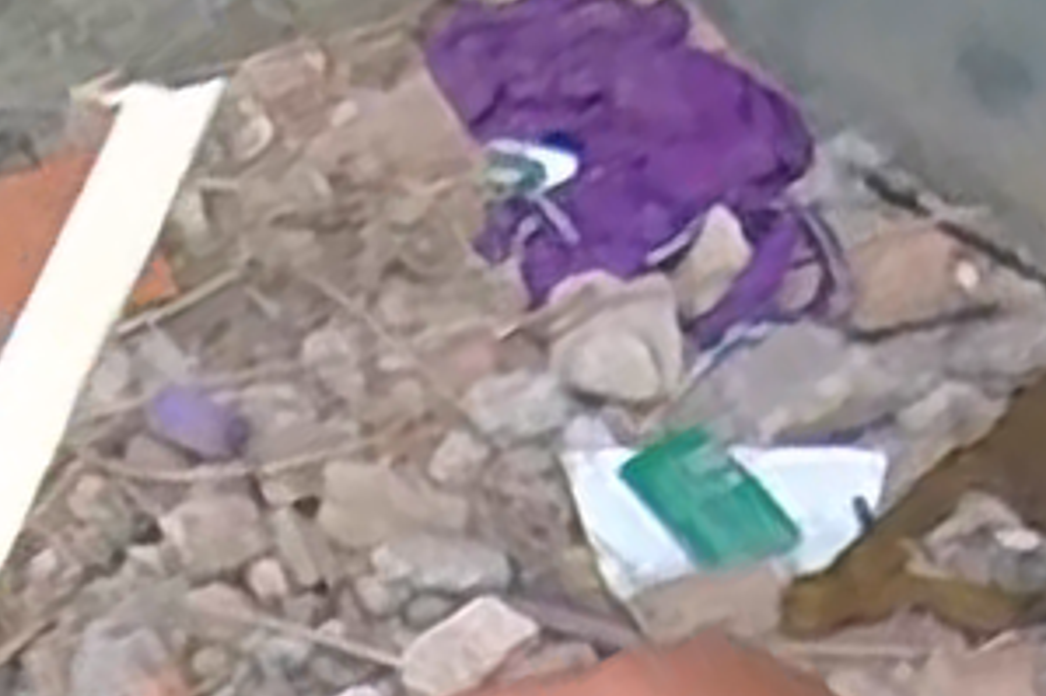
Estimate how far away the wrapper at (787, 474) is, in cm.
120.3
